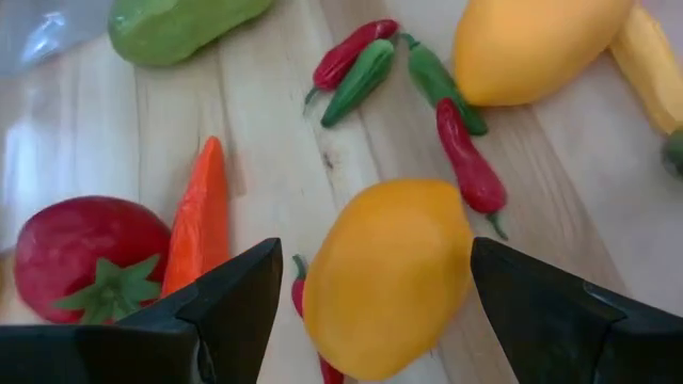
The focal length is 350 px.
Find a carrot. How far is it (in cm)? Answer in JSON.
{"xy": [201, 219], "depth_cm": 17.8}
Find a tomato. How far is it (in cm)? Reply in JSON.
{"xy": [92, 250], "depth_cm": 15.1}
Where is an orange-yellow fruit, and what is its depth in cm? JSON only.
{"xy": [390, 272], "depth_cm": 11.5}
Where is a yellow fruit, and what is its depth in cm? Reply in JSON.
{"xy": [539, 43], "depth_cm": 12.4}
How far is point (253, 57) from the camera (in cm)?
22.1
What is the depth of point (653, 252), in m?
0.132
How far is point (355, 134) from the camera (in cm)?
18.4
